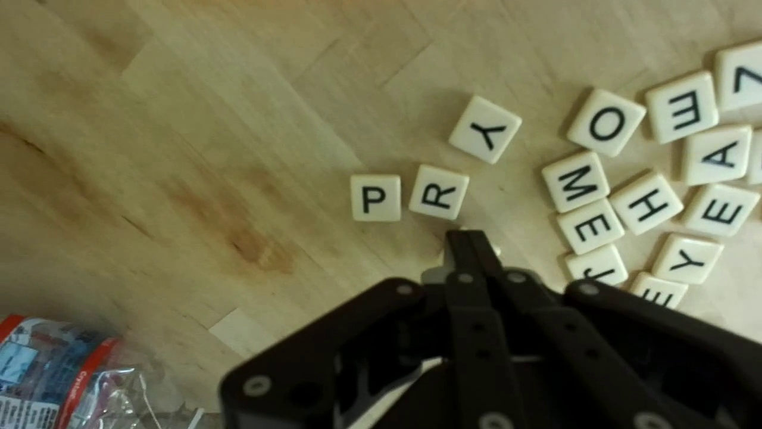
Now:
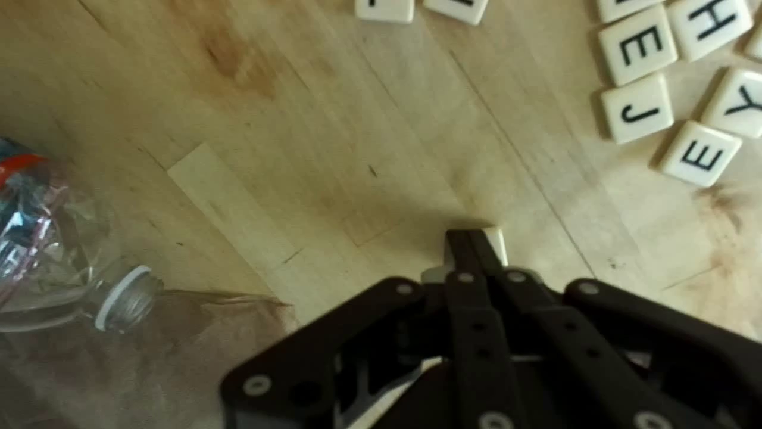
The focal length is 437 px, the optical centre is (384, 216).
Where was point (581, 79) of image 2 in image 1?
[548, 247]
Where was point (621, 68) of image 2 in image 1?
[578, 243]
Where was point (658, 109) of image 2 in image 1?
[614, 270]
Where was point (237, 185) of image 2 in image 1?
[269, 336]
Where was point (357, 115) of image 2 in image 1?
[363, 282]
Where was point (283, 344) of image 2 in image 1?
on the gripper
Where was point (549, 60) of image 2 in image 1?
[519, 236]
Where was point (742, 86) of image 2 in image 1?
[681, 249]
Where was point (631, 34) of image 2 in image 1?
[583, 220]
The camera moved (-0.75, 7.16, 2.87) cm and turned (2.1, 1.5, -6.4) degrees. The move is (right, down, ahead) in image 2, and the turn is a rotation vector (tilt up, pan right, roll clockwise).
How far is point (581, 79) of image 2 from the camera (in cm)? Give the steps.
Match in image 1: (548, 247)
Lens distortion: small
Without the rotation = (548, 247) rotated by (-2.1, -1.5, 6.4) degrees = (530, 280)
Shift in y = 280 - 79 = 201 px
Pixels from centre = 280 - 216 = 64 px
Depth = (focal length × move down - pixels from centre × move ahead) / shift = (437 × 7.16 - 64 × 2.87) / 201 = (3128.92 - 183.68) / 201 = 2945.24 / 201 = 14.7 cm
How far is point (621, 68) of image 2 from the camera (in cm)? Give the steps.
Match in image 1: (578, 243)
Lens distortion: small
Without the rotation = (578, 243) rotated by (-2.1, -1.5, 6.4) degrees = (560, 279)
Shift in y = 279 - 68 = 211 px
Pixels from centre = 279 - 216 = 63 px
Depth = (focal length × move down - pixels from centre × move ahead) / shift = (437 × 7.16 - 63 × 2.87) / 211 = (3128.92 - 180.81) / 211 = 2948.11 / 211 = 14.0 cm
